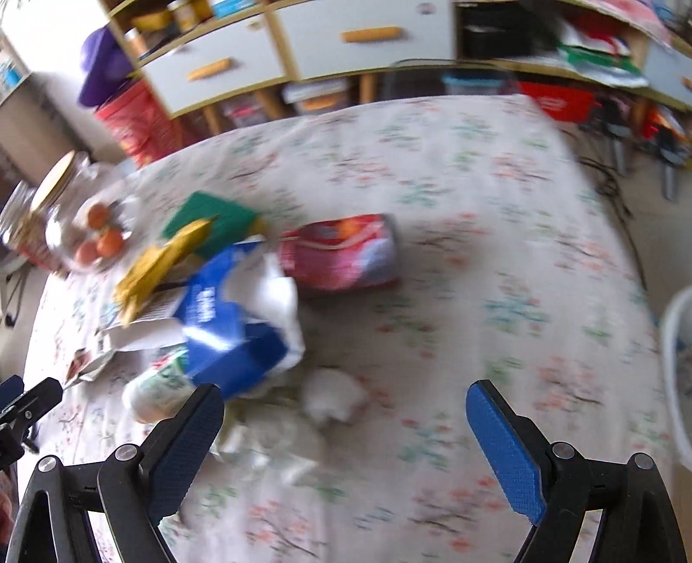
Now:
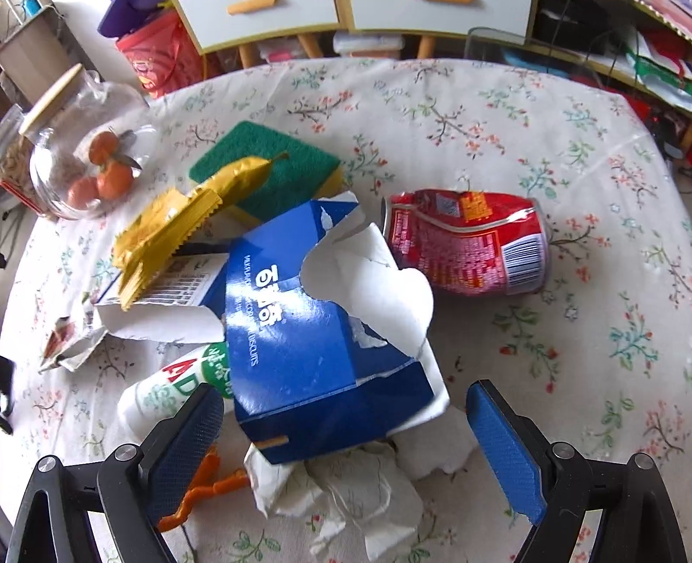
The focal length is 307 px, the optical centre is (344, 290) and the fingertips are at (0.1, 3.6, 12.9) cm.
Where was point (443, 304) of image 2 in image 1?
[334, 301]
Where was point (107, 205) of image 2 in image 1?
[108, 262]
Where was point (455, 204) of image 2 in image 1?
[332, 230]
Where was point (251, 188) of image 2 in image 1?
[198, 241]
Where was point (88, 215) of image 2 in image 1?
[93, 270]
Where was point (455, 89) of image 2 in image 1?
[357, 133]
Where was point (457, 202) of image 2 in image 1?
[334, 227]
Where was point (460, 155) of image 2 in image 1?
[355, 189]
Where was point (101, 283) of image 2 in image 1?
[107, 320]
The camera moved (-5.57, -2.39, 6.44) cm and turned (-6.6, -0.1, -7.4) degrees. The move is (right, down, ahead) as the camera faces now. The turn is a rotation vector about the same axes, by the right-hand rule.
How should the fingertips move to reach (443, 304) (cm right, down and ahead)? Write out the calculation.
Match in image 1: (334, 301)
Lens distortion: small
With the camera's turn undone = (334, 301) rotated by (6.6, 0.1, 7.4) degrees = (335, 264)
Shift in x = 335 - 443 = -108 px
Pixels from centre = 335 - 344 = -9 px
Depth = (focal length × move right - pixels from centre × move ahead) / shift = (307 × (-5.57) - (-9) × 6.44) / (-108) = (-1709.99 - (-57.96)) / (-108) = -1652.03 / (-108) = 15.3 cm
Right of the camera ≈ 5.1 cm
Down from the camera ≈ 0.7 cm
From the fingertips = (right, down, depth) - fingertips = (5.1, 0.7, 15.3) - (0.1, 3.6, 12.9) = (5.0, -2.9, 2.4) cm
Between the fingers? no
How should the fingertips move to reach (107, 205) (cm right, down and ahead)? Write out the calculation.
Match in image 1: (108, 262)
Lens distortion: too large to triangulate
Depth ≈ 21.4 cm
Right of the camera ≈ -21.9 cm
Down from the camera ≈ -7.8 cm
From the fingertips = (right, down, depth) - fingertips = (-21.9, -7.8, 21.4) - (0.1, 3.6, 12.9) = (-22.0, -11.4, 8.5) cm
Between the fingers? no
